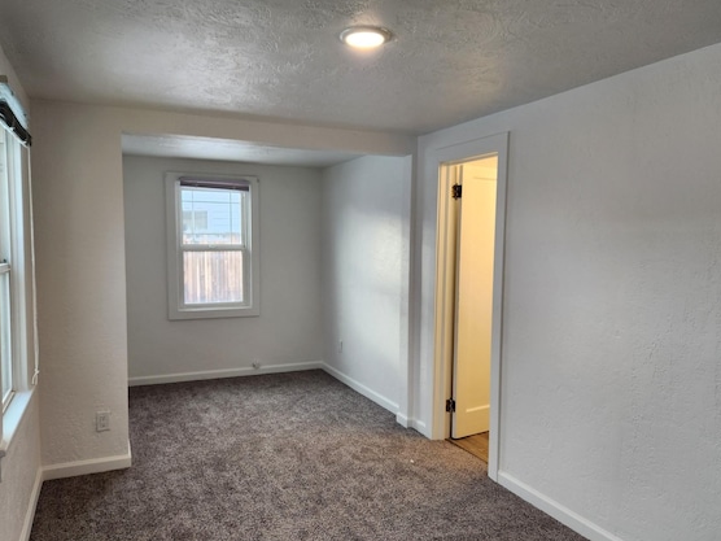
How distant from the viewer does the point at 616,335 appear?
243 cm

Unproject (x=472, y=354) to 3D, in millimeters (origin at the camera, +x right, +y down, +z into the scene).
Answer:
(813, 615, 3861)

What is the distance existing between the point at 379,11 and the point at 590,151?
1.35m

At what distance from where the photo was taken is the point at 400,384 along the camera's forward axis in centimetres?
425

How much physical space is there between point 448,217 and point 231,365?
9.57 ft

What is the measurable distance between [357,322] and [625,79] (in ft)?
10.4

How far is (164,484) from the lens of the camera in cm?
300

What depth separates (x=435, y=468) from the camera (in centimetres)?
331

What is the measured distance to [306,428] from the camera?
13.0 ft

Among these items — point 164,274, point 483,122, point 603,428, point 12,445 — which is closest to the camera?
point 12,445

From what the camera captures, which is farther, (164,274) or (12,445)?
(164,274)

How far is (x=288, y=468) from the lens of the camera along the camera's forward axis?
10.7ft

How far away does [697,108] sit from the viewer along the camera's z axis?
2.12 metres

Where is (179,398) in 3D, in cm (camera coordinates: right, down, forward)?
(-160, 114, 460)

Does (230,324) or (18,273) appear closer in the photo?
(18,273)

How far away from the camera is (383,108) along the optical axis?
118 inches

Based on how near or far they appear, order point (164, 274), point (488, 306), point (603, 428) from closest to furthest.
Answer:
point (603, 428) < point (488, 306) < point (164, 274)

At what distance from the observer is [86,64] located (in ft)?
7.38

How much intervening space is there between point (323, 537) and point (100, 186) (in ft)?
7.44

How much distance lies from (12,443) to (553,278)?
2.58 metres

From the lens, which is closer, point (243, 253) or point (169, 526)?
point (169, 526)

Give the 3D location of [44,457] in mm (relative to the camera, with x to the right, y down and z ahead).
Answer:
(-1834, 1084, 2980)

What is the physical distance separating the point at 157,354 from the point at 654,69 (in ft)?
15.0
